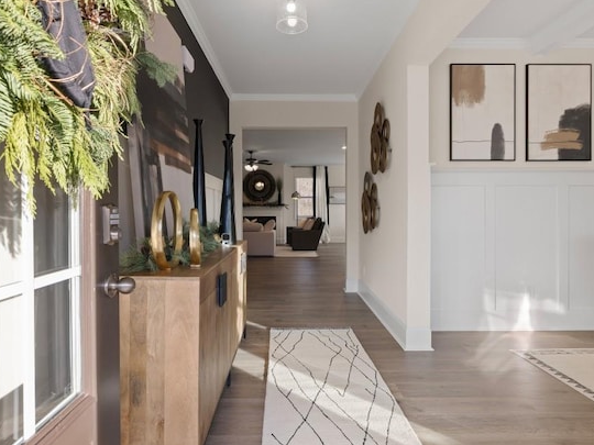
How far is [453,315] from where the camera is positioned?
3.71 metres

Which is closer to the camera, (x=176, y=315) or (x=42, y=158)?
(x=42, y=158)

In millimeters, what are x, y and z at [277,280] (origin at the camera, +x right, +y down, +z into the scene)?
(-306, 920, 6285)

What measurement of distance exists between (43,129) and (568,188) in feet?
14.1

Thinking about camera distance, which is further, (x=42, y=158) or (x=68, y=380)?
(x=68, y=380)

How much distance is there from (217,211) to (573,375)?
3151 mm

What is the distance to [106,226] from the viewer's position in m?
0.91

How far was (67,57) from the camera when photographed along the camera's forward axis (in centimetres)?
53

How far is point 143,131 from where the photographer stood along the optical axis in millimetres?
2009

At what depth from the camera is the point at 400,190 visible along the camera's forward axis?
11.2 ft

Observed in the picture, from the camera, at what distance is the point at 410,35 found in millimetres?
3093

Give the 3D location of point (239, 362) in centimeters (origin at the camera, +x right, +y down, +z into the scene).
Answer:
(-41, 100, 284)

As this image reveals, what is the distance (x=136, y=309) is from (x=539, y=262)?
3.65m

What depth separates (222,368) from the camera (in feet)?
6.64

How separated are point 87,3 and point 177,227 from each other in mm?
1150

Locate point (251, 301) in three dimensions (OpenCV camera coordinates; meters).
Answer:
(-0.55, 0.95, 4.78)

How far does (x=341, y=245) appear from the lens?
1246 cm

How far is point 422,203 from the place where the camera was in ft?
10.5

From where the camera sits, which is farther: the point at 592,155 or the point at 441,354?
the point at 592,155

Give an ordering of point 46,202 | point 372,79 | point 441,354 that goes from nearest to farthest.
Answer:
point 46,202
point 441,354
point 372,79

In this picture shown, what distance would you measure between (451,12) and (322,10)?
1059 mm

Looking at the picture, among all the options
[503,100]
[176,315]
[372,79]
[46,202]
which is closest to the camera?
[46,202]

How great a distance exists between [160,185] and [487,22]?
2951 mm
